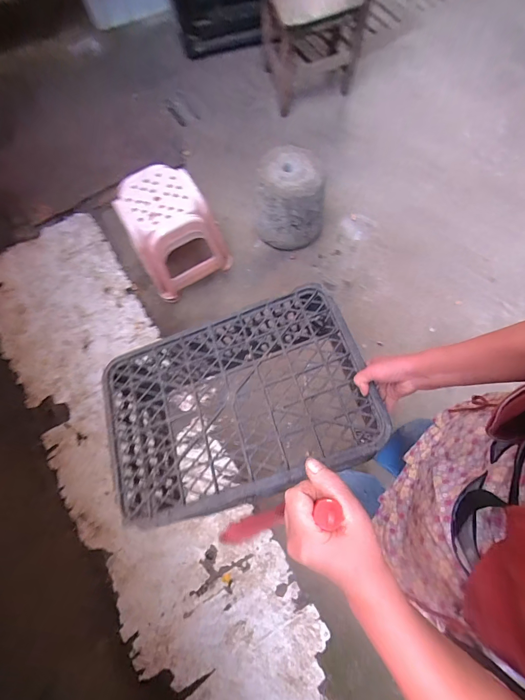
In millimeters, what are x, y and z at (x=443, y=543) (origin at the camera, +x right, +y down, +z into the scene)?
(270, 287, 500)

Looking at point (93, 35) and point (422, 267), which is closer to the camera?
point (422, 267)

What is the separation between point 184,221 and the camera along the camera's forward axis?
1.105 metres

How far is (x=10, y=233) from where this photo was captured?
1.641 metres

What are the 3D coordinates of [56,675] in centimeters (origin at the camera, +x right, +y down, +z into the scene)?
(-62.6, 98.9, 102.2)

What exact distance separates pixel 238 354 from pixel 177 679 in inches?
44.29

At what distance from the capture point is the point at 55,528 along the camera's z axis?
1.245 metres

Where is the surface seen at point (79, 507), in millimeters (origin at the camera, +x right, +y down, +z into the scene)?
(-657, 567, 1207)

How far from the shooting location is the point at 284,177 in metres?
1.207

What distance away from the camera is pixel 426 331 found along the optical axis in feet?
4.378

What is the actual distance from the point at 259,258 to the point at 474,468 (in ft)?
3.683

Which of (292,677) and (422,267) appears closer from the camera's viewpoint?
(292,677)

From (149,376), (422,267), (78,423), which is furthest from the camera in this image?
(422,267)

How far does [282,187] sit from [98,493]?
127.5 centimetres

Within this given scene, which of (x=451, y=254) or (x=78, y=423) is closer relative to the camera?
(x=78, y=423)

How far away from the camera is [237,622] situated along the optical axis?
3.587 ft

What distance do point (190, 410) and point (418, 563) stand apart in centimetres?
45.6

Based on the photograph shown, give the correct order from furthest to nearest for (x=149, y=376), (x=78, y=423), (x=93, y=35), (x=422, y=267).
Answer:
(x=93, y=35) > (x=422, y=267) > (x=78, y=423) > (x=149, y=376)

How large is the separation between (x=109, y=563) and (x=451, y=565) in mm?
1121

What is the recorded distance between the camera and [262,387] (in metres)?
0.605

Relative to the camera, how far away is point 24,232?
1.520 m

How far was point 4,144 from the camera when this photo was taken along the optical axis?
1600mm

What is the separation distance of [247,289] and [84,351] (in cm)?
70.1
